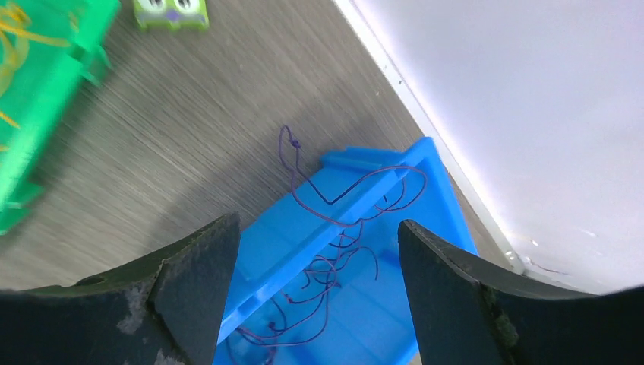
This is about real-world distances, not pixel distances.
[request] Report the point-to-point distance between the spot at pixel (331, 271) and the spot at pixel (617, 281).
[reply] Looks like 39 cm.
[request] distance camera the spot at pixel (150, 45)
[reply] I'd say 24 cm.
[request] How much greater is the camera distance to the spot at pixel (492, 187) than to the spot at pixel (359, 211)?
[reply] The spot at pixel (492, 187) is 22 cm farther back.
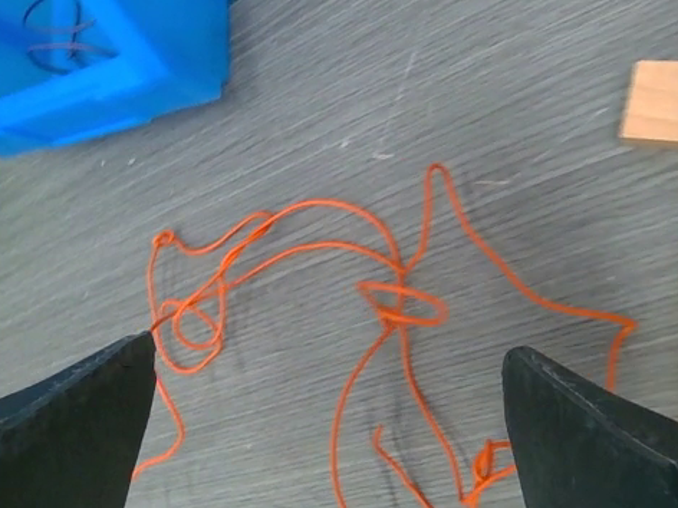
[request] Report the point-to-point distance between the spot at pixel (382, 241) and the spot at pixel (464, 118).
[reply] Looks like 6 cm.
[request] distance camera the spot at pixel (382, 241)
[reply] I'd say 25 cm.
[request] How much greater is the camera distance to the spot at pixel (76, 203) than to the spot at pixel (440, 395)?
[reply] The spot at pixel (76, 203) is 11 cm farther back.
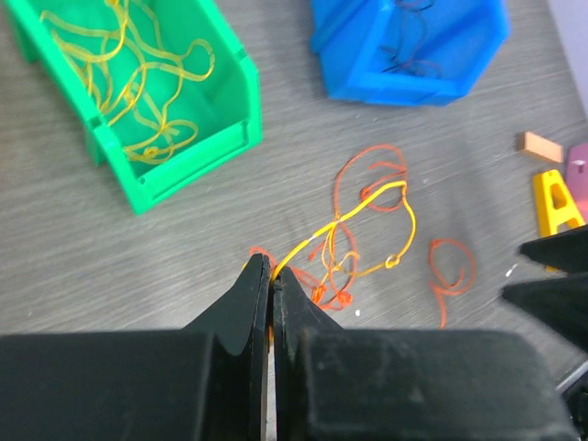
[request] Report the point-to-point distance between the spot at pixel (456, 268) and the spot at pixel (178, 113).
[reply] Looks like 34 cm.
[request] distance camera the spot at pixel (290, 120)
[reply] I'd say 39 cm.
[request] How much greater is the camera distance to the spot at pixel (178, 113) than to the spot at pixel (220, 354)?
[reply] The spot at pixel (178, 113) is 29 cm farther back.
